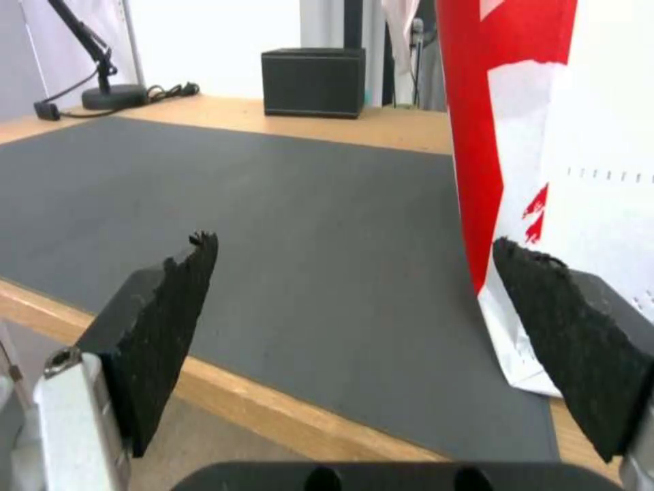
From where the picture was taken, the point at (355, 231) is about 14.4 in away.
In this image, the depth of the point at (66, 67) is roughly 41.9 in.
The point at (65, 219) lies at roughly 15.2 in from the camera.
In this photo, of the point at (62, 85) and the point at (129, 320), the more distant one is the point at (62, 85).
In this photo, of the point at (330, 337) and the point at (327, 201), the one closer to the camera is the point at (330, 337).
Measured point to point, the point at (355, 231) and the point at (327, 201) are 2.6 in apart.
